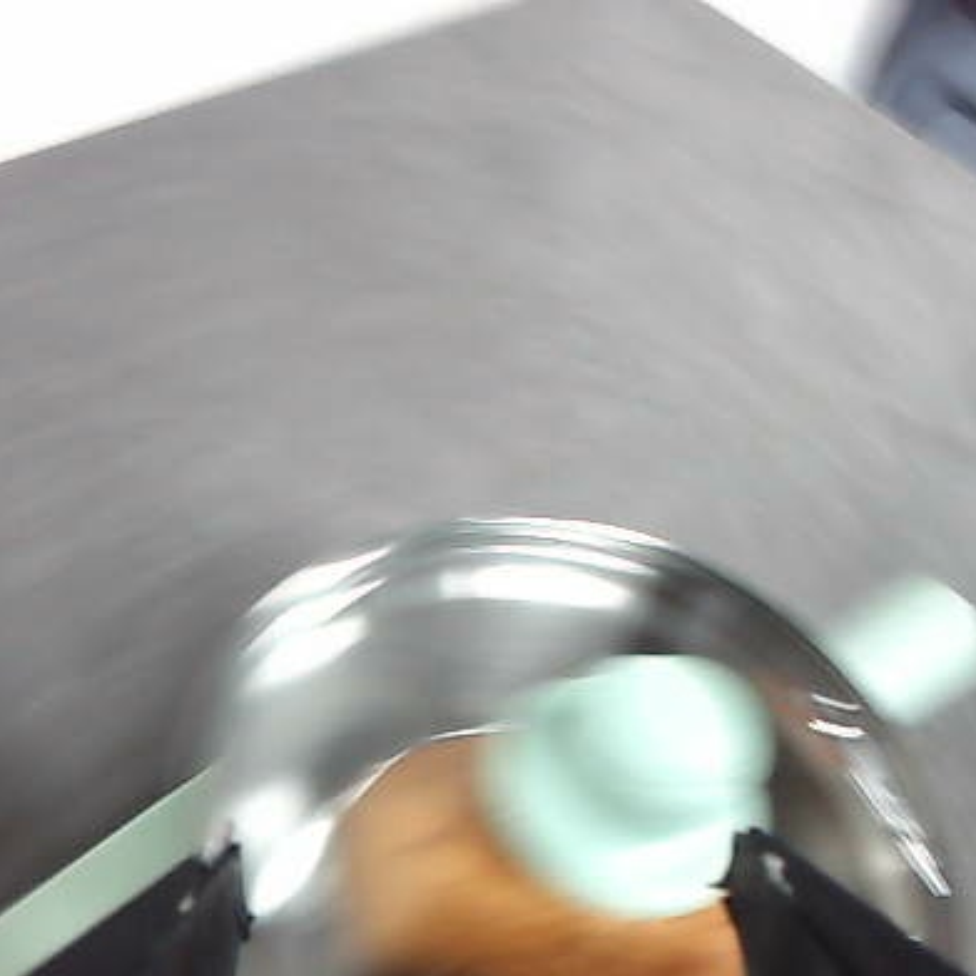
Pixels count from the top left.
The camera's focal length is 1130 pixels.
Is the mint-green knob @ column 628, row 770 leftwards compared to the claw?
no
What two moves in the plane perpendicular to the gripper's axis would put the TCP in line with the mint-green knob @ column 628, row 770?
The sideways and vertical offset from the gripper's axis to the mint-green knob @ column 628, row 770 is 22 millimeters right and 22 millimeters down.
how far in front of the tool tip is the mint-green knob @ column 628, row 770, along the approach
The remaining forward travel before the fingers are even with the mint-green knob @ column 628, row 770 is 62 millimeters.
